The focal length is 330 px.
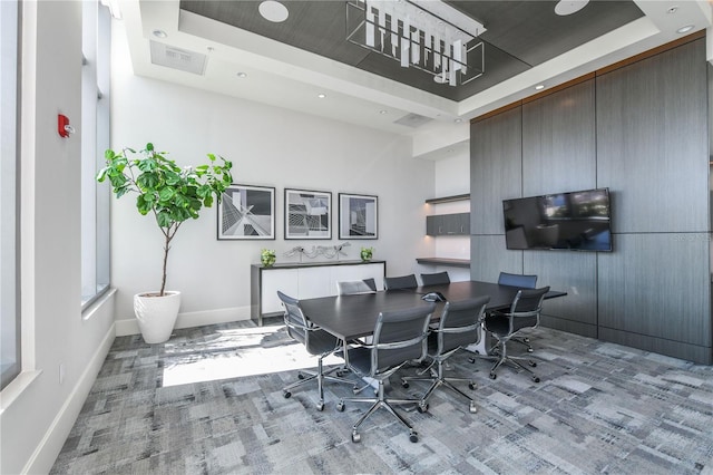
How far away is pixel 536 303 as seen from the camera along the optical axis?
3305 millimetres

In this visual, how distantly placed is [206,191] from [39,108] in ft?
7.57

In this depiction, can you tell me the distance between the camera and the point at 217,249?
521cm

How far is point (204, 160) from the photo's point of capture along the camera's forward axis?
5.11 metres

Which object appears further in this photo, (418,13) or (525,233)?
(525,233)

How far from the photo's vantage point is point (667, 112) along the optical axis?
3725mm

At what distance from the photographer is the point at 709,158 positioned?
3438mm

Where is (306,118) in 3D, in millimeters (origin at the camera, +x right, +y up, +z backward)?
(-909, 2175, -6020)

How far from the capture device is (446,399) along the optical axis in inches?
108

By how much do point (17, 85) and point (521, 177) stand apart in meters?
5.67

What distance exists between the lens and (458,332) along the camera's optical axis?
8.80 feet

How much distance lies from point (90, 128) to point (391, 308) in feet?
12.6

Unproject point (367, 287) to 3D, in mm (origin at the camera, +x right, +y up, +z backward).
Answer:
(124, -581, -3850)

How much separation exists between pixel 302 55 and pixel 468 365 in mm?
4098

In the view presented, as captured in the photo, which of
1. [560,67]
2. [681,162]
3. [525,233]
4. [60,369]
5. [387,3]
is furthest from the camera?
[525,233]

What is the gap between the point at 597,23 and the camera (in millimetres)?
3637

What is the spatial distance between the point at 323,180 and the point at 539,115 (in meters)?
3.69

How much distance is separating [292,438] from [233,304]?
3.48 metres

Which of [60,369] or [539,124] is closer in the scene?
[60,369]

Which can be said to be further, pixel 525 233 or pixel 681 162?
pixel 525 233

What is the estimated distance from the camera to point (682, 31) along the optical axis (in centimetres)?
345

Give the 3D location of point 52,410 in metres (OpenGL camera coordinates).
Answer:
(-1.89, -1.08, -2.04)

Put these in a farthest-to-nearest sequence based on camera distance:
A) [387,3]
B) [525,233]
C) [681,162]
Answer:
1. [525,233]
2. [681,162]
3. [387,3]
